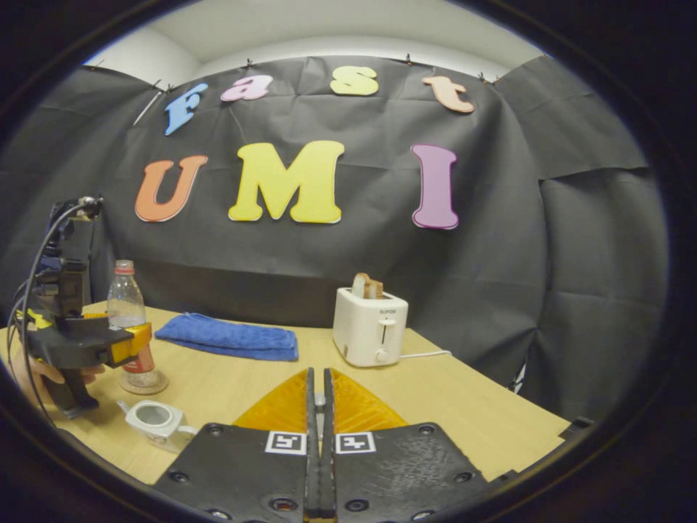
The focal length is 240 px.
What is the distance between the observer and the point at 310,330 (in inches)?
29.20

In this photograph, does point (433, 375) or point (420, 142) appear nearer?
point (433, 375)

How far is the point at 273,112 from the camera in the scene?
2.343 ft

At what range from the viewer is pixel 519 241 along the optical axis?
68.9cm

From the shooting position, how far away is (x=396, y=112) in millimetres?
710

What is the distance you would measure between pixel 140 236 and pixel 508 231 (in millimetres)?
1356

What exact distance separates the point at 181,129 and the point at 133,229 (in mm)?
527

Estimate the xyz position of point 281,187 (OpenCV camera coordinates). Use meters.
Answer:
(-0.205, -0.273, 0.715)

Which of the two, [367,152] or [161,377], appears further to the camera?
[367,152]

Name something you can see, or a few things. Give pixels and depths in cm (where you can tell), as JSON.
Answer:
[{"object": "white toaster", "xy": [369, 327], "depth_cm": 47.8}, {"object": "bottle", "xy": [126, 301], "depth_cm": 21.1}, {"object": "small white teapot", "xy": [152, 418]}, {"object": "folded blue cloth", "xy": [229, 337], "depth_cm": 52.5}, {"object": "wooden table", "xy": [457, 414], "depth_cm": 28.5}]

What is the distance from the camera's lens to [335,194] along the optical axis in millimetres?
720

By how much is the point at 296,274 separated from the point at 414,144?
2.074 feet

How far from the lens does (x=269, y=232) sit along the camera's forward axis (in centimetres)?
72.1

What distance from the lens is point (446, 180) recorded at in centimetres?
70.2

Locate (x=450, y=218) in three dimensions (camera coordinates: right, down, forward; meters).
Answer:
(0.327, -0.161, 0.709)

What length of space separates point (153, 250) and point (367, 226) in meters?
0.778

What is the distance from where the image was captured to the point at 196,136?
27.12 inches
